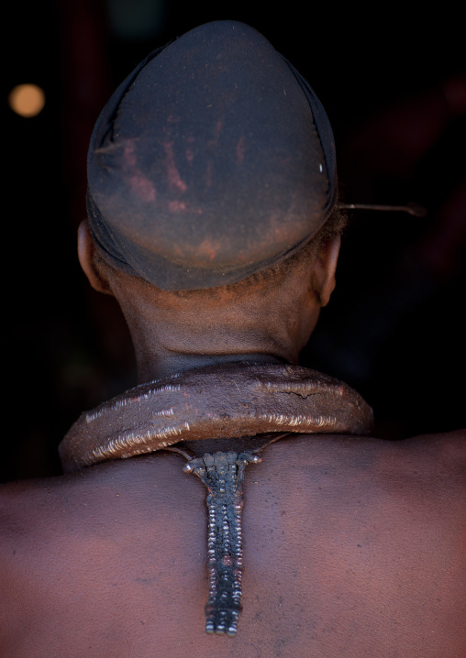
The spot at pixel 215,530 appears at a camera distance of 651 millimetres.
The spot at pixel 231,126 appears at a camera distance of 647 millimetres.
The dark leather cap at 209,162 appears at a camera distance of 640 millimetres.
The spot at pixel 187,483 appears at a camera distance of 674 millimetres.
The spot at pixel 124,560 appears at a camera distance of 653 millimetres.
